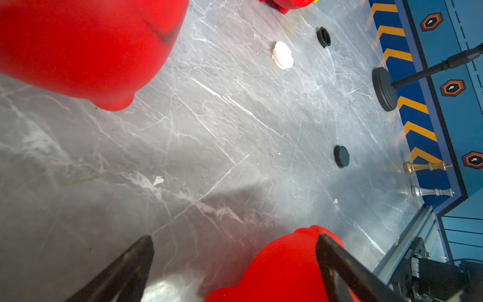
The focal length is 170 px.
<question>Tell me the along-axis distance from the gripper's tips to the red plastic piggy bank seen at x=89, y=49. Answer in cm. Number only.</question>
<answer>0.7</answer>
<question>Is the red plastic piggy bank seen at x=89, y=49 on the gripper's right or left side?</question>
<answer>left</answer>
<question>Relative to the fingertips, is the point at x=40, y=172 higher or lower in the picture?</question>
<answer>higher</answer>
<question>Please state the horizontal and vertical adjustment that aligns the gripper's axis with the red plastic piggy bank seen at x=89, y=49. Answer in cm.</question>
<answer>left: 5.2 / up: 9.0</answer>
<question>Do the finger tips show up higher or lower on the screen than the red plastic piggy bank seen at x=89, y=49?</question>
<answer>lower</answer>
